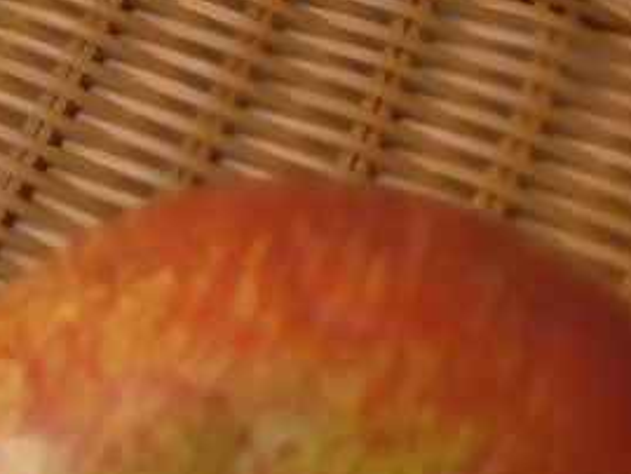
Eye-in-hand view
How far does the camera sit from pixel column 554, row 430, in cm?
9.4
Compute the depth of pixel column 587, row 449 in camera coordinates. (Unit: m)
0.094
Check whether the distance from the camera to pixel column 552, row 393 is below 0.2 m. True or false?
true
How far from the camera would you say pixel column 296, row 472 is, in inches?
3.6
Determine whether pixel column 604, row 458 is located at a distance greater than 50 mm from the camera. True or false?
true
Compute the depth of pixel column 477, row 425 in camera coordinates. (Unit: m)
0.093
